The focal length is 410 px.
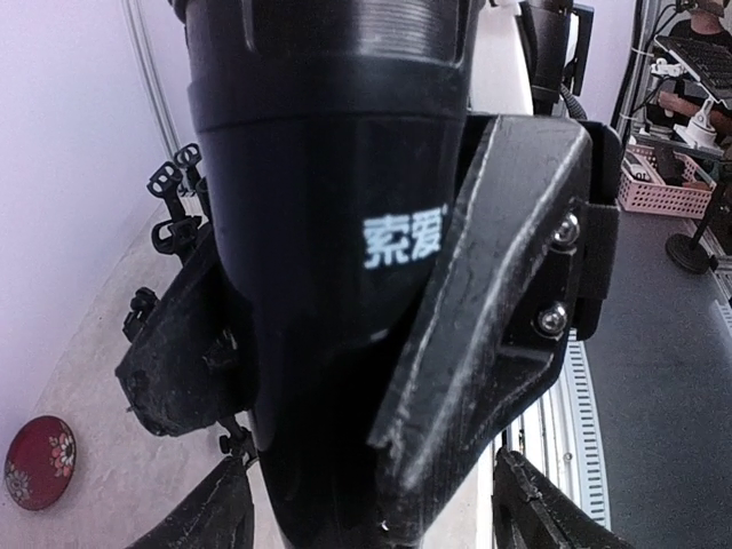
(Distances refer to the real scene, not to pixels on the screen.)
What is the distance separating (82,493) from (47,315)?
314 mm

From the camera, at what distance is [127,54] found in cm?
66.9

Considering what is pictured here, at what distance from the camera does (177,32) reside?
26.99 inches

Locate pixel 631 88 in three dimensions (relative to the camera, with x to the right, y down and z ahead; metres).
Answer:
(0.525, -0.370, 0.623)

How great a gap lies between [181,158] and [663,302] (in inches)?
34.71

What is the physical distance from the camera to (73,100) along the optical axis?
55.3 centimetres

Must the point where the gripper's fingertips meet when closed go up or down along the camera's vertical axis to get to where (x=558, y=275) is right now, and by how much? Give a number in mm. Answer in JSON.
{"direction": "up", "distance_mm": 51}

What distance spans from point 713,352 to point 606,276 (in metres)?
0.681

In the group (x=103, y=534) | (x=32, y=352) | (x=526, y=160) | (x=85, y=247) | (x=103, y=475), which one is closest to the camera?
(x=526, y=160)

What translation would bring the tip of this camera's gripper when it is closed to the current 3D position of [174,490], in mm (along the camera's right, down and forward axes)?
(-248, 225, 334)

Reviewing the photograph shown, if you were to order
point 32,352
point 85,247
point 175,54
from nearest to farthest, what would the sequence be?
point 32,352, point 85,247, point 175,54

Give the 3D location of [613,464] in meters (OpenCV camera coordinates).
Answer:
(0.317, 0.244, 0.413)

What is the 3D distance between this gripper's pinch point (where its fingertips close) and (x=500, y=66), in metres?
0.113

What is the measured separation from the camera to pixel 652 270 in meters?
0.643

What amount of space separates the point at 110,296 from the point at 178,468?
39.9 cm

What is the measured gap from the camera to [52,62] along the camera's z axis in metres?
0.478

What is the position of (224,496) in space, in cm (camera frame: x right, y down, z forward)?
(-3.2, 5.0, 7.7)

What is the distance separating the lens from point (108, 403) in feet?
1.691

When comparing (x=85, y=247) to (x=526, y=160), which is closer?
(x=526, y=160)

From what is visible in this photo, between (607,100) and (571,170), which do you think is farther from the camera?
(607,100)

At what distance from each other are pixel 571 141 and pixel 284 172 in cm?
5.2

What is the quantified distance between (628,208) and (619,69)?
30.6 centimetres

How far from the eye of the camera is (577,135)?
6.5 cm

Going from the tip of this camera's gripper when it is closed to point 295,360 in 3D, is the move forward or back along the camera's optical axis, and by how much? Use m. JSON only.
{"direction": "back", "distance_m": 0.037}

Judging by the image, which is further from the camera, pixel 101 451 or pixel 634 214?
pixel 634 214

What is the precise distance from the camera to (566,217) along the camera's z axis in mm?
70

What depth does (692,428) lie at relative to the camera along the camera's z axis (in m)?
0.422
